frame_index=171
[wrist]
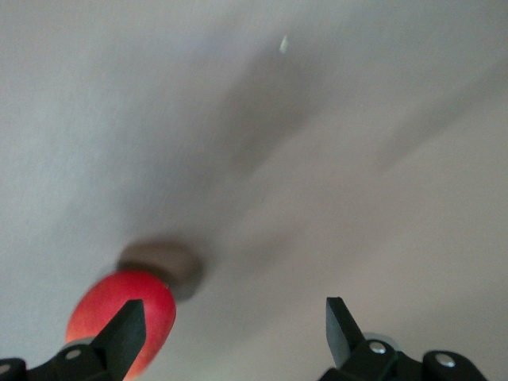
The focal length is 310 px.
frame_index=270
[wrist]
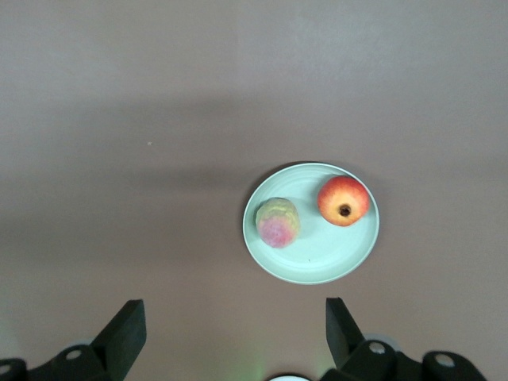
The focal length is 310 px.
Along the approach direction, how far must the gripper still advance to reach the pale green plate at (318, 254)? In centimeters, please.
around 38.5 cm
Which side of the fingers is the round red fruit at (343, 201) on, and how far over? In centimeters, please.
right by 14.0 cm
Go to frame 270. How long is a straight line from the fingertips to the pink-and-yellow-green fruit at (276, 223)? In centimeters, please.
around 31.7 cm
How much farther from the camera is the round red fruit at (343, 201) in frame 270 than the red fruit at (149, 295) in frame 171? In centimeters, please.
21.0 cm
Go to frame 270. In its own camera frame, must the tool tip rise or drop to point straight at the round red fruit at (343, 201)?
up
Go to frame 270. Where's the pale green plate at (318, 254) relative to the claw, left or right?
right
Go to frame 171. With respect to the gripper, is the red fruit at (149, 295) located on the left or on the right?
left
